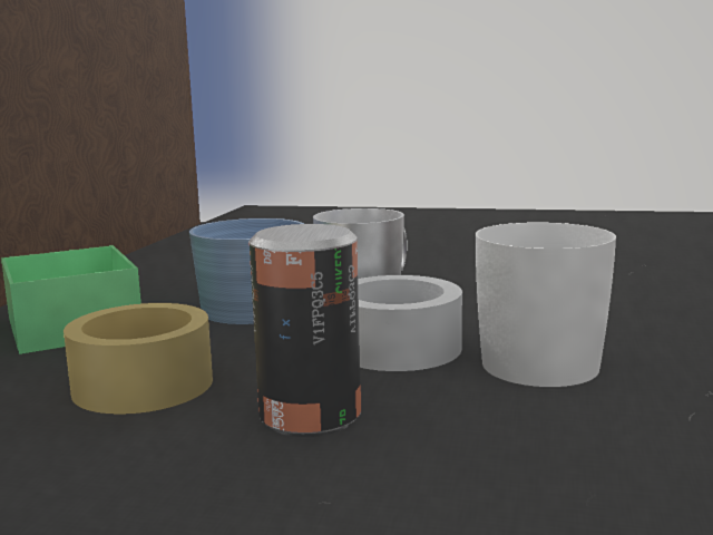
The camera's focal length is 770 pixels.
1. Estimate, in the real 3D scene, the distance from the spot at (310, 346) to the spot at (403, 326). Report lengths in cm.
13.0 cm
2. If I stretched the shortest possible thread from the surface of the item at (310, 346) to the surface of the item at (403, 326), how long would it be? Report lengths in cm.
6.0 cm
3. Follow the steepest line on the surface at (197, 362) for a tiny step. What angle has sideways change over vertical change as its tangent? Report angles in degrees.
0°
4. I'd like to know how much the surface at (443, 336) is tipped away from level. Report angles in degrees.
90°
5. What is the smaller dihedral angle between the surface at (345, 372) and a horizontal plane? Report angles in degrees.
90°
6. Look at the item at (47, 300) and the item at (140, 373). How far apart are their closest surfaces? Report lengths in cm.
7.3 cm
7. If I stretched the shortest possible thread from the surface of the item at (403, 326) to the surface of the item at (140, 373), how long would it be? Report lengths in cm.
9.9 cm
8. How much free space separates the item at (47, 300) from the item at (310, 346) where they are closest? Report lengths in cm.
20.9 cm
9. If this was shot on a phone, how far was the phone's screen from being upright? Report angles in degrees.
13°
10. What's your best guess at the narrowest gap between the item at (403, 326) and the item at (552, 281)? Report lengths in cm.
1.6 cm
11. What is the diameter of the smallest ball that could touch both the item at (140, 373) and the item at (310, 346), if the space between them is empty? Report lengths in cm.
5.7 cm
